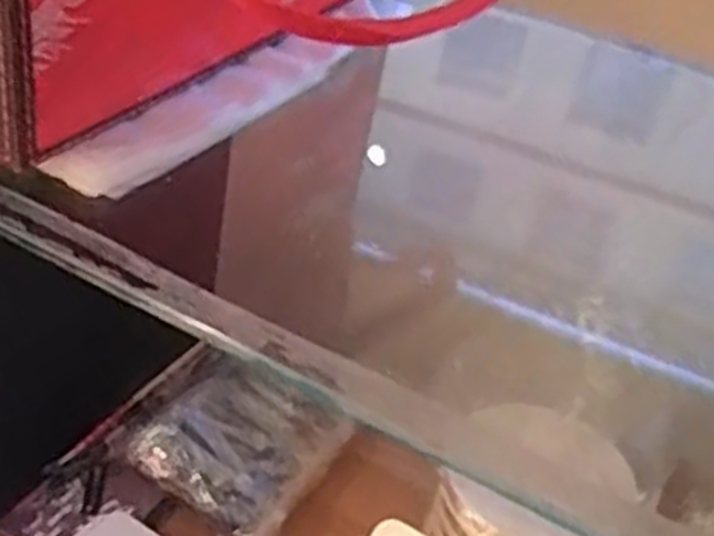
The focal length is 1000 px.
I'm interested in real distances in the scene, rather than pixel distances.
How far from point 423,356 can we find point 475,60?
0.228 meters

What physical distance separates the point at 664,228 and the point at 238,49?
355 millimetres

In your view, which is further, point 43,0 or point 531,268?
point 531,268

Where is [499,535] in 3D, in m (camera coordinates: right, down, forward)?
(0.103, 0.196, 0.742)

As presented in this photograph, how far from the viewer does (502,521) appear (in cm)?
73.9

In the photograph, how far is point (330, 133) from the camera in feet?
2.238

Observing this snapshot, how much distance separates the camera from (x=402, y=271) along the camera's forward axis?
751mm

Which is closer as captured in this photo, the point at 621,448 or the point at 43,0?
the point at 43,0

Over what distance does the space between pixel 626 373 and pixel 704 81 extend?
21.4 cm

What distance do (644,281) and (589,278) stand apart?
3.9 centimetres

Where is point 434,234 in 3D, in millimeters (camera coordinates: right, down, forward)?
(55, -24, 741)

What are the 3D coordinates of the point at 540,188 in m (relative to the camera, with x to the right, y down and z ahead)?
(0.129, -0.056, 0.734)

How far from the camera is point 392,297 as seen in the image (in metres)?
0.759

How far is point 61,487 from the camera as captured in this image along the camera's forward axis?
79.4cm

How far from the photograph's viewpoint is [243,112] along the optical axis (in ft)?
1.692

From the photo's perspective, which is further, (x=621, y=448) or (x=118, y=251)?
(x=621, y=448)

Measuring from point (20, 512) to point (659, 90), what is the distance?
1.873 feet

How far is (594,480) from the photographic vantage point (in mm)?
772

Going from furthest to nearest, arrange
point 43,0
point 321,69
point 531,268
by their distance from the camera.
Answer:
point 531,268, point 321,69, point 43,0

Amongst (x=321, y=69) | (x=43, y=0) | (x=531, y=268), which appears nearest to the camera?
(x=43, y=0)

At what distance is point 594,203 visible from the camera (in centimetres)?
73.9

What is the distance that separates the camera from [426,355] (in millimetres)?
775

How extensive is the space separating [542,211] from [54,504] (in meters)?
0.444
